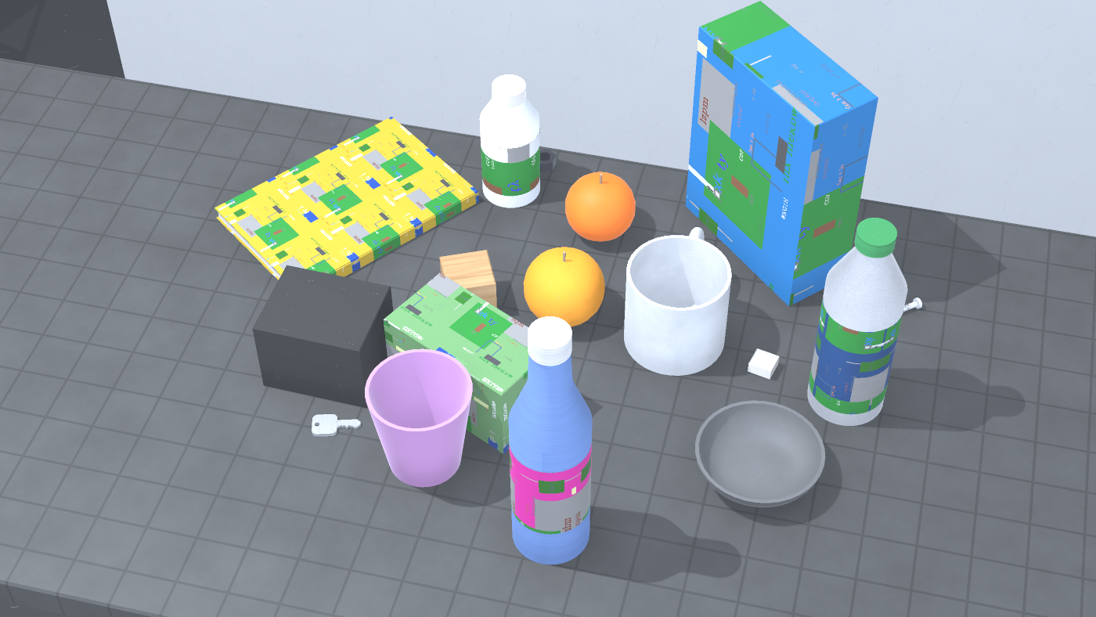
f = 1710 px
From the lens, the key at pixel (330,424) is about 4.6 feet away.
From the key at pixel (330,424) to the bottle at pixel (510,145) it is 1.0 feet.
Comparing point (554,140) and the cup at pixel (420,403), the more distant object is point (554,140).
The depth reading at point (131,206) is 5.2 feet.
